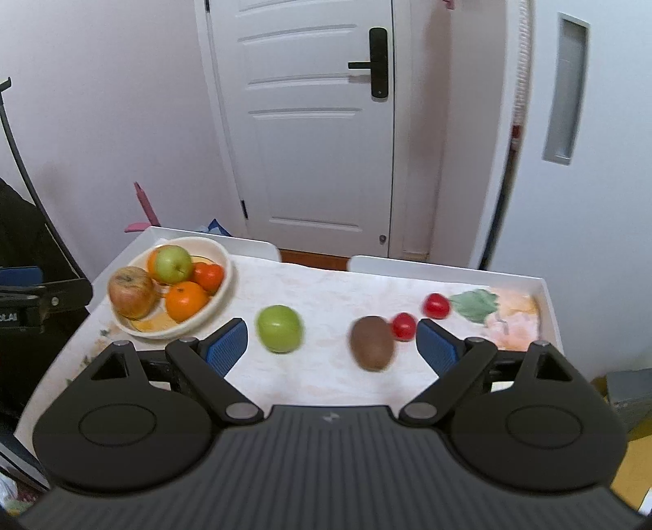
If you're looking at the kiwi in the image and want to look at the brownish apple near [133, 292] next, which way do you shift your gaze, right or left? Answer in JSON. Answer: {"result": "left"}
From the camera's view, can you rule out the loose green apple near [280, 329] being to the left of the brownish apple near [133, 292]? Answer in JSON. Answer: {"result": "yes"}
